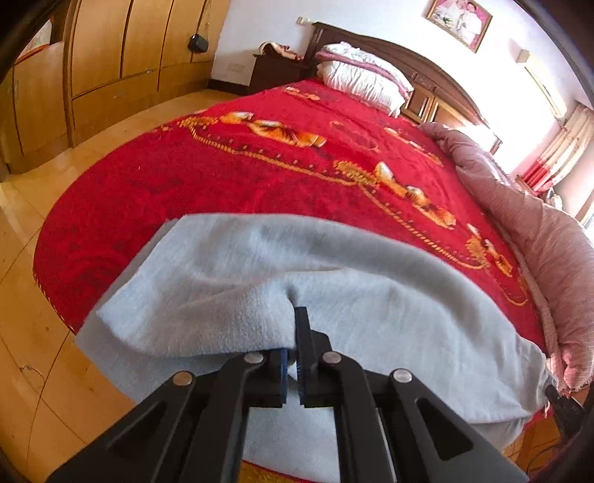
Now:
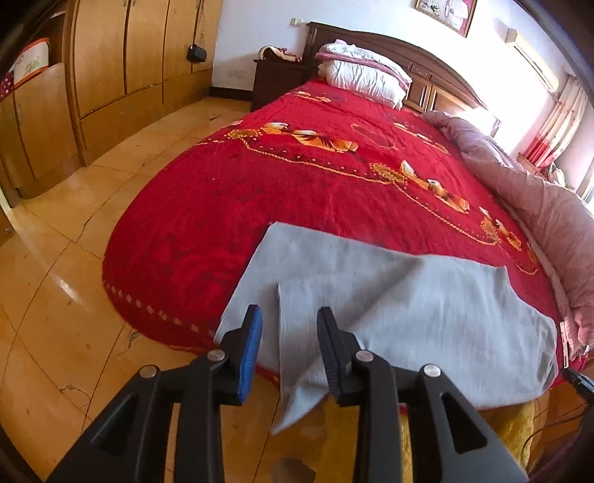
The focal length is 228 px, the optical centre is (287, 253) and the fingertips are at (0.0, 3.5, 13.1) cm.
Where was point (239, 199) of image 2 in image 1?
[150, 191]
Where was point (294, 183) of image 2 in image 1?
[221, 175]
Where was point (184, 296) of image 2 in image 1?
[65, 293]
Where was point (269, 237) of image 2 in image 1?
[157, 236]
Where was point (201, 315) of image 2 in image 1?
[73, 315]
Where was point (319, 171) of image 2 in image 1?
[260, 164]
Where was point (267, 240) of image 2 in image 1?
[154, 239]
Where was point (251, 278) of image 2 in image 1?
[125, 280]
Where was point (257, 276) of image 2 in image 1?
[128, 281]
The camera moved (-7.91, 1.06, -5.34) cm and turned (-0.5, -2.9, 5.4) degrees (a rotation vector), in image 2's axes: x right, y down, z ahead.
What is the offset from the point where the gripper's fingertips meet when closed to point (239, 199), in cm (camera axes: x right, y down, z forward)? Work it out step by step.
Match in image 1: (150, 191)
Lens distortion: too large to triangulate
Estimated depth ≈ 25.7 cm
Right of the camera ≈ -5.6 cm
Down from the camera ≈ -6.3 cm
Offset = (right, down, depth) - fingertips = (-5.6, -6.3, 25.7) - (0.0, 3.5, 13.1) = (-5.6, -9.8, 12.6) cm
If I closed now, would that point be between the fingertips? no
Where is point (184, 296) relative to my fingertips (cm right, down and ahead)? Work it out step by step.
Match in image 1: (65, 293)
Lens distortion: too large to triangulate
Estimated depth ≈ 17.5 cm
Right of the camera ≈ -8.6 cm
Down from the camera ≈ 3.6 cm
Offset = (right, down, depth) - fingertips = (-8.6, 3.6, 17.5) - (0.0, 3.5, 13.1) = (-8.6, 0.1, 4.4) cm
If I closed now, would that point be between the fingertips? no
